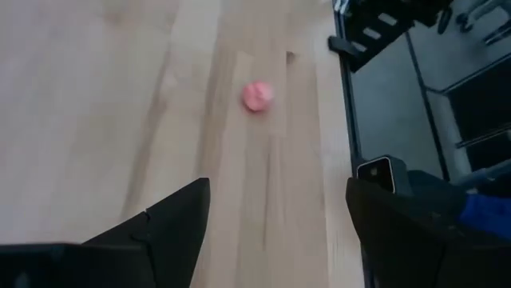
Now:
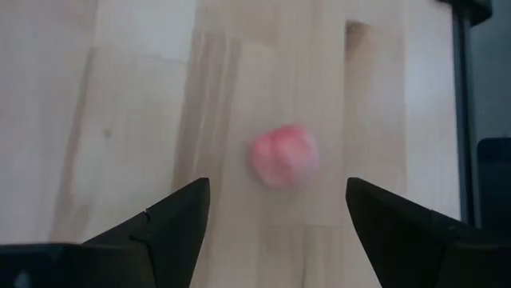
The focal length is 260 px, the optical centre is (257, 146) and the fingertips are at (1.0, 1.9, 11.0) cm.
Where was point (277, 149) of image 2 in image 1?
[257, 87]
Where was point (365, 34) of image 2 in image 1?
[295, 58]
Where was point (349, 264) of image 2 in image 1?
[293, 157]
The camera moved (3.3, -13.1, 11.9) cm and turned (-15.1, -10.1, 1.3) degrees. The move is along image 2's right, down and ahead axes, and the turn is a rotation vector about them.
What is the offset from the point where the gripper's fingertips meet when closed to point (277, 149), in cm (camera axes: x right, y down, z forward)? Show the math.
Match in image 1: (257, 87)
Lens distortion: small
With the camera's turn undone = (257, 87) rotated by (15.1, 10.1, -1.3) degrees = (304, 6)
Shift in y = 6 - 149 = -143 px
Pixels from centre = 6 - 146 = -140 px
Depth = (focal length · move down - pixels from centre · move ahead) / shift = (260 · (-13.1) - (-140) · 11.9) / (-143) = (-3406 - (-1666)) / (-143) = -1740 / (-143) = 12.2 cm
Right of the camera = (x - centre x) · depth / focal length = (277 - 257) · 12.2 / 260 = 0.9 cm
Down from the camera = (y - centre y) · depth / focal length = (149 - 146) · 12.2 / 260 = 0.1 cm
From the fingertips = (right, down, depth) - fingertips = (0.9, 0.1, 12.2) - (1.0, 1.9, 11.0) = (-0.1, -1.8, 1.2) cm
Between the fingers? no
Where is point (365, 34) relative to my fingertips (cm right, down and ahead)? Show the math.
Match in image 1: (295, 58)
Lens distortion: small
With the camera's turn undone = (295, 58) rotated by (15.1, 10.1, -1.3) degrees = (350, -36)
Shift in y = -36 - 34 = -70 px
Pixels from centre = -36 - 146 = -182 px
Depth = (focal length · move down - pixels from centre · move ahead) / shift = (260 · (-13.1) - (-182) · 11.9) / (-70) = (-3406 - (-2165.8)) / (-70) = -1240.2 / (-70) = 17.7 cm
Right of the camera = (x - centre x) · depth / focal length = (365 - 257) · 17.7 / 260 = 7.4 cm
Down from the camera = (y - centre y) · depth / focal length = (34 - 146) · 17.7 / 260 = -7.6 cm
From the fingertips = (right, down, depth) - fingertips = (7.4, -7.6, 17.7) - (1.0, 1.9, 11.0) = (6.4, -9.5, 6.7) cm
Between the fingers? no
